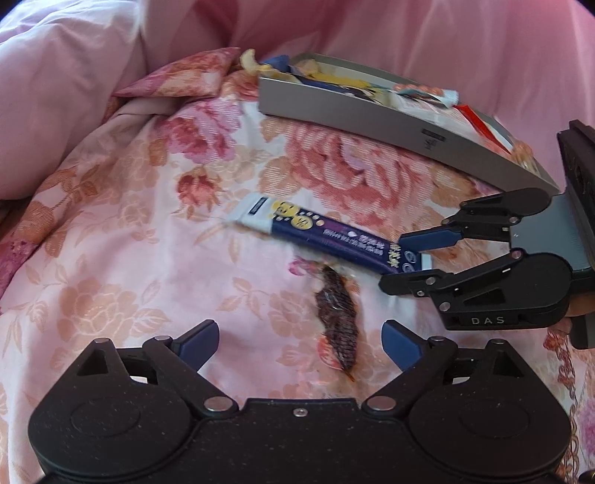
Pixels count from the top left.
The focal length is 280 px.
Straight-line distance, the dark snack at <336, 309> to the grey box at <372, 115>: 16.6 cm.
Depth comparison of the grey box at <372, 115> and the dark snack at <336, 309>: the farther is the grey box.
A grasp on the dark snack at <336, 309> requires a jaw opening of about 2.3 cm.
